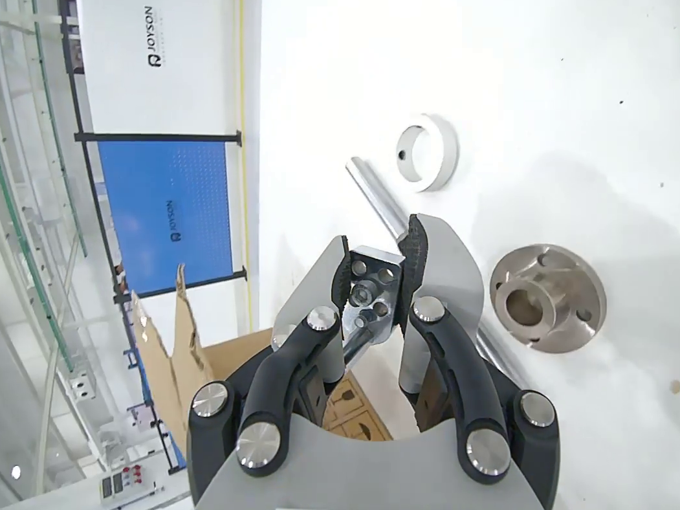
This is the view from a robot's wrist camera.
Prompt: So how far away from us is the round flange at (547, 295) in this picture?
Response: Approximately 137 millimetres.

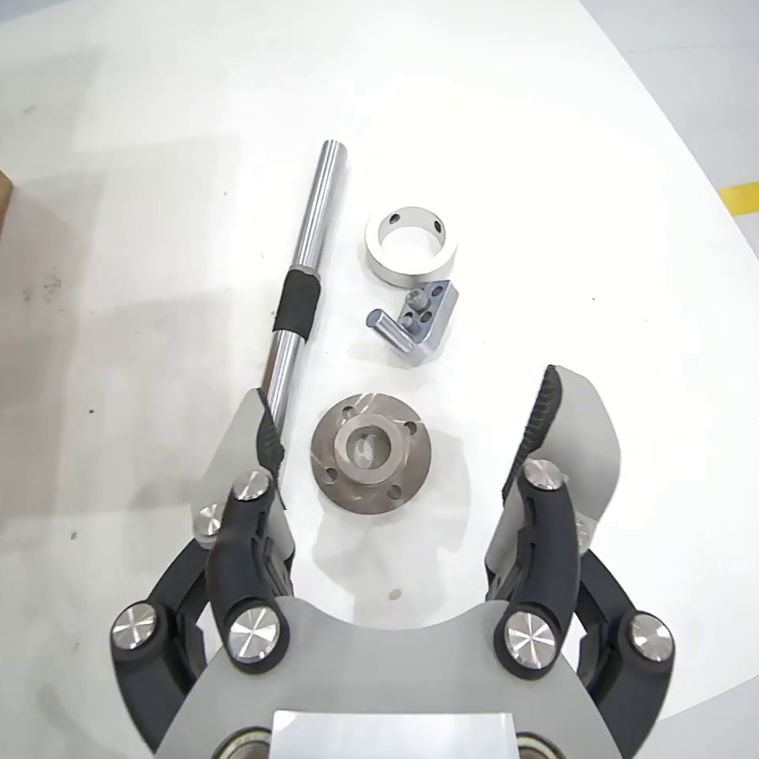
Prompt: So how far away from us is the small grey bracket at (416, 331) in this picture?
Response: Approximately 182 millimetres.

